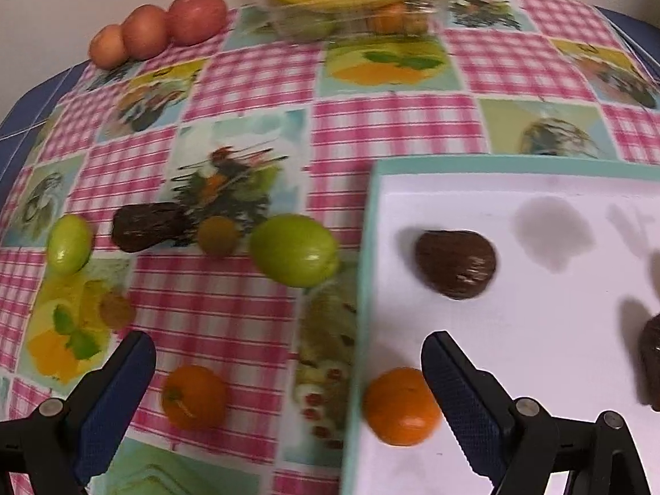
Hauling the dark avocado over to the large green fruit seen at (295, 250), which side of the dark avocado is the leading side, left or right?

right

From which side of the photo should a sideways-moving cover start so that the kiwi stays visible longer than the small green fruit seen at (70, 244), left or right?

left

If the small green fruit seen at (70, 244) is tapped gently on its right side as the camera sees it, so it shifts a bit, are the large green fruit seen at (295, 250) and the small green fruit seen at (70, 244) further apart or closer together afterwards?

further apart

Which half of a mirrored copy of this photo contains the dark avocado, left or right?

right

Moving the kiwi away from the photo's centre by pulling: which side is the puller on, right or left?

left

